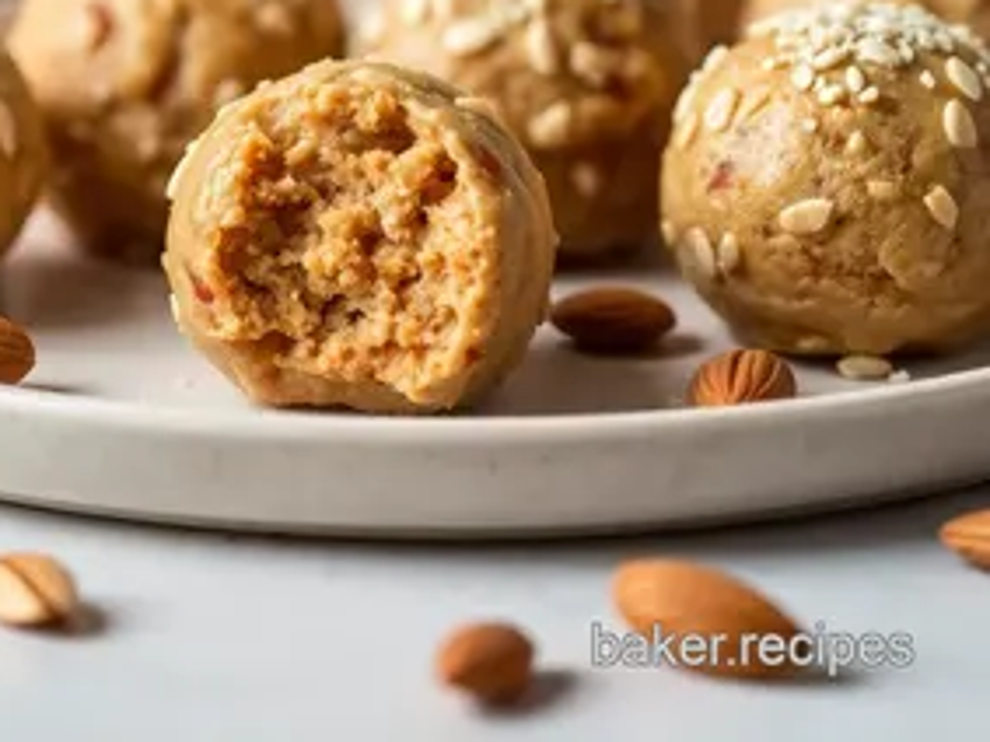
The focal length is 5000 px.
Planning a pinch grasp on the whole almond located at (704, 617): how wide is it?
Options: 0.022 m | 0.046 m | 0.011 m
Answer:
0.011 m
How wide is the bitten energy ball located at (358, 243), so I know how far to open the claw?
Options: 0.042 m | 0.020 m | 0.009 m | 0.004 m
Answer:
0.042 m
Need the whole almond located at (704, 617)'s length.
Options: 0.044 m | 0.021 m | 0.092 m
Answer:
0.021 m
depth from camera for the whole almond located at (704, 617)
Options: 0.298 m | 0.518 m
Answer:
0.518 m
